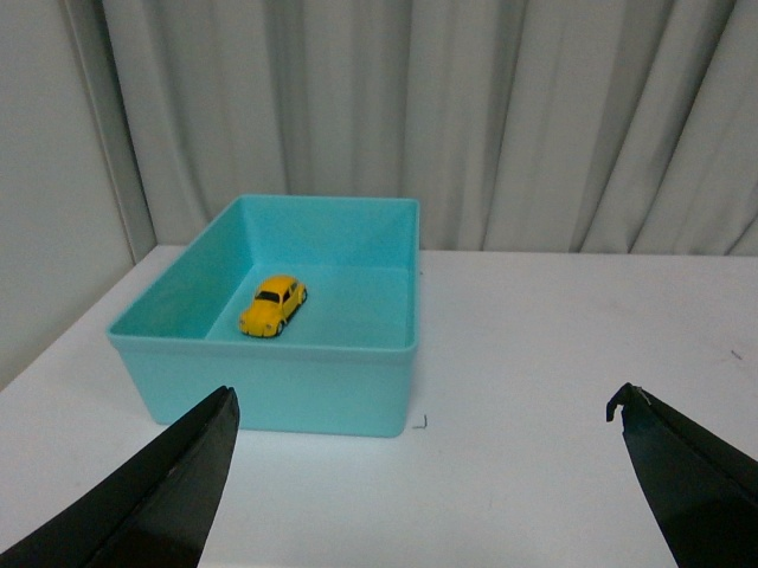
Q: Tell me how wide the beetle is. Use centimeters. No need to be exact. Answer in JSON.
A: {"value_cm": 5}
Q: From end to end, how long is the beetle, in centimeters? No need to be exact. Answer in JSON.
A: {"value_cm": 8}
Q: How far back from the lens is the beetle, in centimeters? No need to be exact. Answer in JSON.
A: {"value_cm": 51}
